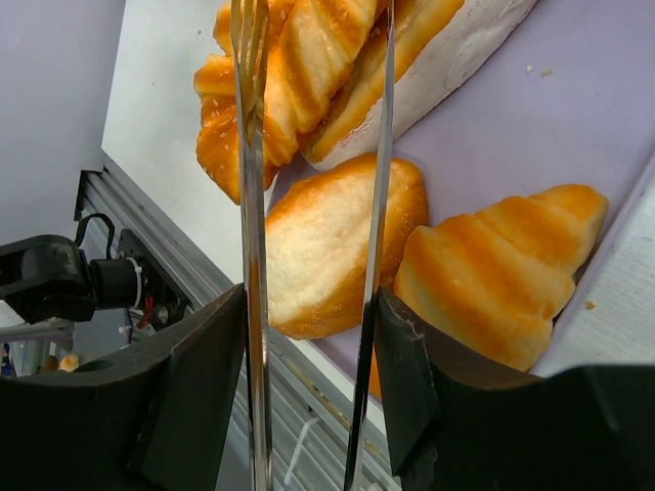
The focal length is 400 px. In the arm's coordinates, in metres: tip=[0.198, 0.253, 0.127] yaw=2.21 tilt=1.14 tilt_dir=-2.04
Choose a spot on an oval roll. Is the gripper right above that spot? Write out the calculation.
Oval roll: pixel (328, 246)
Spot straight below the gripper: (310, 295)
Offset right in the image: about -0.044 m, after correcting for the viewing angle (in raw pixels, the point is right of the landing spot)
Offset up in the image: about 0.024 m
Image right, in the arm's axes = (cos(yaw), sin(yaw)) = (cos(2.21), sin(2.21)) = (-0.597, 0.803)
Image up, in the arm's axes = (-sin(yaw), cos(yaw)) = (-0.803, -0.597)
Move = offset right * image right + offset up * image up = -0.044 * (-0.597, 0.803) + 0.024 * (-0.803, -0.597) = (0.007, -0.050) m
Target = tip + move = (0.198, 0.253) + (0.007, -0.050) = (0.205, 0.203) m
Length of the move = sqrt(0.007^2 + (-0.050)^2) = 0.050 m
Lined up (within 0.02 m)? 0.050 >= 0.02, so no
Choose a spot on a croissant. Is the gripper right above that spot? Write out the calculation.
Croissant: pixel (491, 276)
Spot straight below the gripper: (310, 295)
Offset right in the image: about 0.040 m
Offset up in the image: about 0.007 m
Image right, in the arm's axes = (cos(yaw), sin(yaw)) = (cos(2.21), sin(2.21)) = (-0.597, 0.803)
Image up, in the arm's axes = (-sin(yaw), cos(yaw)) = (-0.803, -0.597)
Move = offset right * image right + offset up * image up = 0.040 * (-0.597, 0.803) + 0.007 * (-0.803, -0.597) = (-0.030, 0.028) m
Target = tip + move = (0.198, 0.253) + (-0.030, 0.028) = (0.168, 0.281) m
Length of the move = sqrt((-0.030)^2 + 0.028^2) = 0.041 m
Lined up (within 0.02 m)? 0.041 >= 0.02, so no
